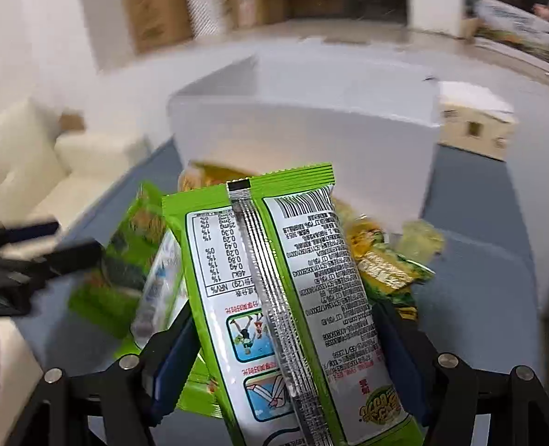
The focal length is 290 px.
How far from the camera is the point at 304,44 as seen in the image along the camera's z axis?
0.486 m

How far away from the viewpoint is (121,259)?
0.213 meters

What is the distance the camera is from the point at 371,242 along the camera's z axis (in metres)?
0.225

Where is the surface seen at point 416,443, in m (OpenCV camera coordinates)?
(0.052, 0.082, 0.072)

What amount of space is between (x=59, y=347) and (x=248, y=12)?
3.221 feet

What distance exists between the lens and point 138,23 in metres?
0.753

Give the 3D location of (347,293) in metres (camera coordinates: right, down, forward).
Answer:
(0.026, 0.026, 0.099)

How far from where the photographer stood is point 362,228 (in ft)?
0.785

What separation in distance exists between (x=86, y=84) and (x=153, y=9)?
37.2 centimetres

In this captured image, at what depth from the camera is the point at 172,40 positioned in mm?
771

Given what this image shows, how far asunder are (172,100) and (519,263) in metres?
0.418

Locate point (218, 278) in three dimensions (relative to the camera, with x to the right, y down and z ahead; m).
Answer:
(-0.020, 0.019, 0.097)

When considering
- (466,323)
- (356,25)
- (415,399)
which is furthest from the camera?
(356,25)

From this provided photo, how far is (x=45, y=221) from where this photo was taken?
0.658ft

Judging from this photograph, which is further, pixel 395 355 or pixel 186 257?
pixel 186 257

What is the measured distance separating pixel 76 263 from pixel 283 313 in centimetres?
12.9

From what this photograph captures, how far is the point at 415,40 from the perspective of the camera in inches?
18.49

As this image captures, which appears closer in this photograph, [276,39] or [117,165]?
[276,39]

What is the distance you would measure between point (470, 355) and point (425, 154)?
16.6 cm

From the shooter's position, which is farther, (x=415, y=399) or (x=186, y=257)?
(x=186, y=257)

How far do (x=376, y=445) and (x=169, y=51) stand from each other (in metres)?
0.855

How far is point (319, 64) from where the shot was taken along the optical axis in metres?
0.377

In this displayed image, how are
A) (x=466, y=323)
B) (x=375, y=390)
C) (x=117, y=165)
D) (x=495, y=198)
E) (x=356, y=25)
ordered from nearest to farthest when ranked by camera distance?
(x=375, y=390) < (x=466, y=323) < (x=495, y=198) < (x=356, y=25) < (x=117, y=165)
